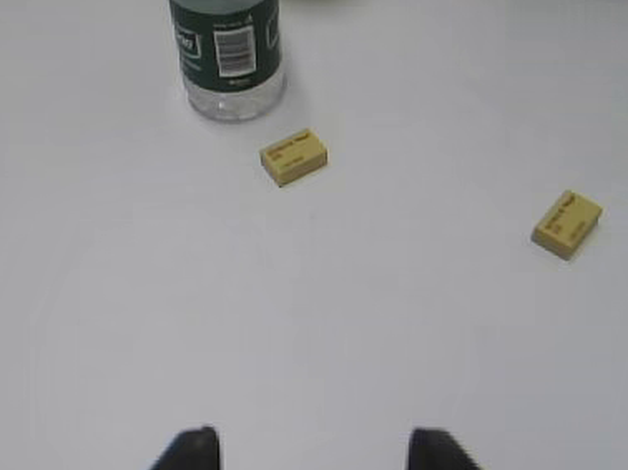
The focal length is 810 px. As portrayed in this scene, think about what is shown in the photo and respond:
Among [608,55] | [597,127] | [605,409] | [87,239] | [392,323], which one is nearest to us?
[605,409]

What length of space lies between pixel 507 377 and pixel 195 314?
5.92 inches

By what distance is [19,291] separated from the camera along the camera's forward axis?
0.405 m

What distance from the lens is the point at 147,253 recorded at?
0.419 meters

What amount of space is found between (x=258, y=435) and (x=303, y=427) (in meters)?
0.020

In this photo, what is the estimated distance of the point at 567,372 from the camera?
1.231 feet

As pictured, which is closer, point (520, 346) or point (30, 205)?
point (520, 346)

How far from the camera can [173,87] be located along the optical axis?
0.496 meters

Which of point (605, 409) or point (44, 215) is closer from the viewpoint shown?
point (605, 409)

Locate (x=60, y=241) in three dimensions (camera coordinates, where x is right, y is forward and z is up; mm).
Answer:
(-132, 424, -4)

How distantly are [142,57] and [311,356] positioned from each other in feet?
0.782

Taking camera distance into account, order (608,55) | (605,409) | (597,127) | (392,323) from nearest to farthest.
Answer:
(605,409) < (392,323) < (597,127) < (608,55)

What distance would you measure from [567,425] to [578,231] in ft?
0.336

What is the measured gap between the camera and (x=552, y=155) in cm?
45.9

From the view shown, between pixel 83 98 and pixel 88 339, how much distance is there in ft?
0.558

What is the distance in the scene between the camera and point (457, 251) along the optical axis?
0.419m

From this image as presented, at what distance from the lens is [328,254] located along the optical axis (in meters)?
0.417

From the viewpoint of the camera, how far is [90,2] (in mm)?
548

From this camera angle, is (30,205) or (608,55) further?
(608,55)

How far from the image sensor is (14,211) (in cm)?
43.7

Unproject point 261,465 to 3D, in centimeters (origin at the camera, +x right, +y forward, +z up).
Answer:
(-2.3, 34.8, -10.0)

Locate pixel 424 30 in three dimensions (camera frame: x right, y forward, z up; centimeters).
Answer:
(6.9, 52.6, 12.9)

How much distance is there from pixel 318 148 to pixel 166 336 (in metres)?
0.133
